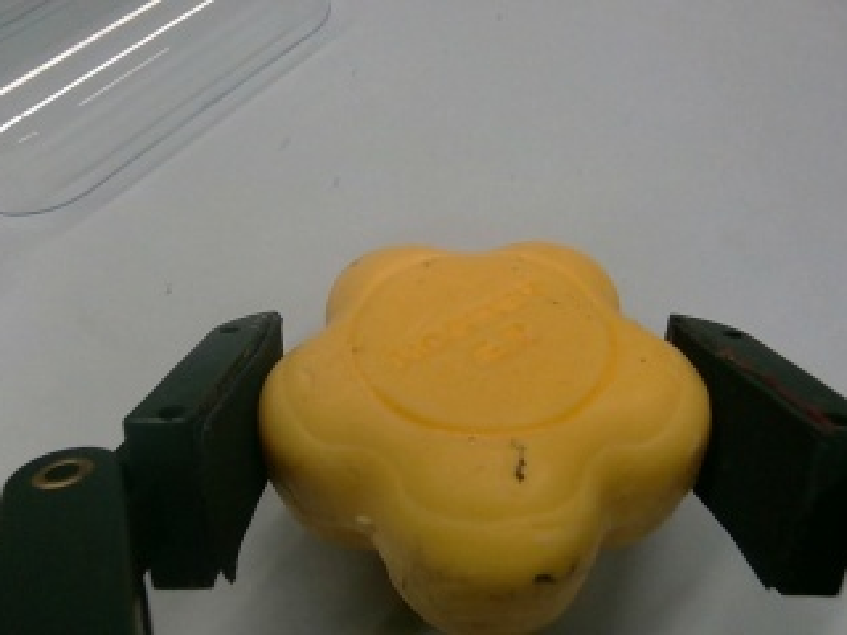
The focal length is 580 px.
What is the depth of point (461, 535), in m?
0.060
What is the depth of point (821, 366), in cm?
12.0
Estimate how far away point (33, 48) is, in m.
0.193
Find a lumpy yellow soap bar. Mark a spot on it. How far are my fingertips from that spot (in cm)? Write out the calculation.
Where the fingertips would meet: at (464, 356), depth ≈ 11.4 cm
Lumpy yellow soap bar: at (483, 416), depth ≈ 6.7 cm
Forward = object depth - fingertip depth = 6.7 - 11.4 = -4.7 cm
Right of the fingertips ≈ -0.2 cm
Down from the fingertips ≈ 0.4 cm
Distance = sqrt(forward^2 + right^2 + down^2) = sqrt((-4.7)^2 + (-0.2)^2 + 0.4^2) = 4.7 cm
